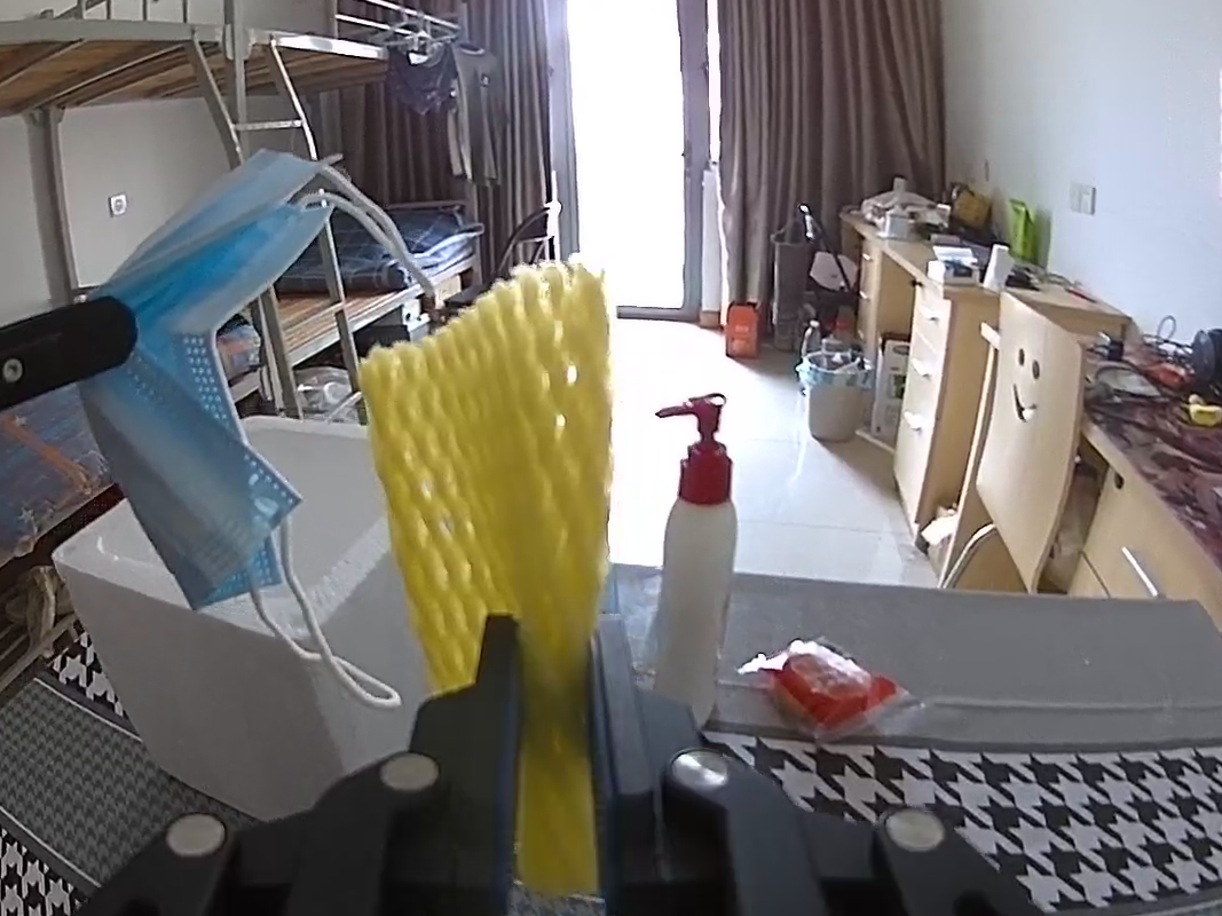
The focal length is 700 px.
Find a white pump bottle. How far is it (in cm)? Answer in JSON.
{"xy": [692, 558], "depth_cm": 34.6}
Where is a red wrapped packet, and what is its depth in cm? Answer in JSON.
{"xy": [825, 685], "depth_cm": 38.4}
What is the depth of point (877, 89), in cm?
301.1
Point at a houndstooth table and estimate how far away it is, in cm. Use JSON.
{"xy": [1008, 808], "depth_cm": 30.0}
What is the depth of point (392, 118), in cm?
366.3
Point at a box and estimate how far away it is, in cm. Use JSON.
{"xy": [230, 638], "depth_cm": 24.8}
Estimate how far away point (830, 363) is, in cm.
247.2
